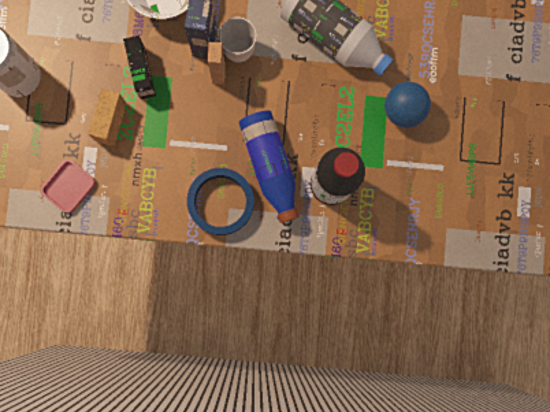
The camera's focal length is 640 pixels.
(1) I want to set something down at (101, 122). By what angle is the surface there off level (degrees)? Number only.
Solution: 1
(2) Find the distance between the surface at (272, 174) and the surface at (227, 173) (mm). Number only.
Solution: 71
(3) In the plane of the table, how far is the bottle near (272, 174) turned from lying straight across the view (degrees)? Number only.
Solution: 71
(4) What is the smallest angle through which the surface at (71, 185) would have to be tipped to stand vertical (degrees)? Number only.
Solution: 90
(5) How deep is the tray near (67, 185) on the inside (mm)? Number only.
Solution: 8
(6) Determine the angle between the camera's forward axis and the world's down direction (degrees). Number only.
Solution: 7
